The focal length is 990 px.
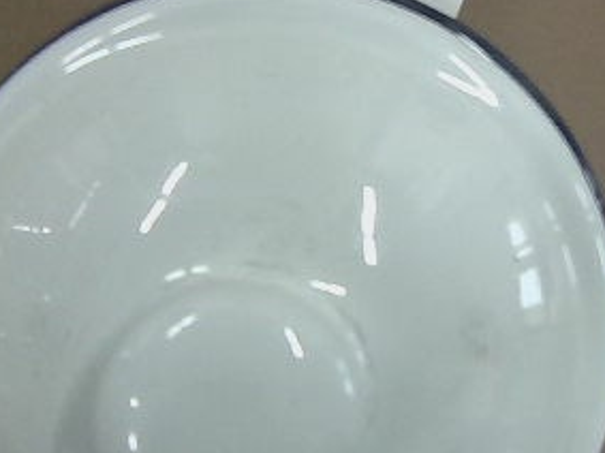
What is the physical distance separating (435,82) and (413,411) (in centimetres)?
4.7

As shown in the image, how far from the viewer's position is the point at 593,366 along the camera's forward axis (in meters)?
0.143

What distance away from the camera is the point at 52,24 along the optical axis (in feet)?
0.834

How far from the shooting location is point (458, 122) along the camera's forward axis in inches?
5.53

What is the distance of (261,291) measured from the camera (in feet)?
0.465

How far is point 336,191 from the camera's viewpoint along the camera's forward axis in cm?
14.2

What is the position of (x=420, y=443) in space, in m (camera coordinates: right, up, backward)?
(0.017, -0.031, -0.144)

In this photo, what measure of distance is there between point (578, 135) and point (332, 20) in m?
0.124

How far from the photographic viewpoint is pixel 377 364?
14.3 cm

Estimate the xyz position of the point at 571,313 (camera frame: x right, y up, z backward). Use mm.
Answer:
(39, -13, -142)

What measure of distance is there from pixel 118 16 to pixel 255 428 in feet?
0.198

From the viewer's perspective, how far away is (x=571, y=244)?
0.142 meters

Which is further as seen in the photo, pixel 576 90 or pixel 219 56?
pixel 576 90

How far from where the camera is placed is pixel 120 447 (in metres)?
0.144

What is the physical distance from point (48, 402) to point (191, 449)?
0.072ft

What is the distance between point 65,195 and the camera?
0.477ft

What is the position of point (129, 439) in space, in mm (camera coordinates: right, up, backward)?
(-23, -29, -143)

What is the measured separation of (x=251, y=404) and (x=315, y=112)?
42 mm

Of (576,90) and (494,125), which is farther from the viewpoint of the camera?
(576,90)

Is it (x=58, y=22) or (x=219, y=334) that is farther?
(x=58, y=22)

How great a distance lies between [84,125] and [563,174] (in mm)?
68
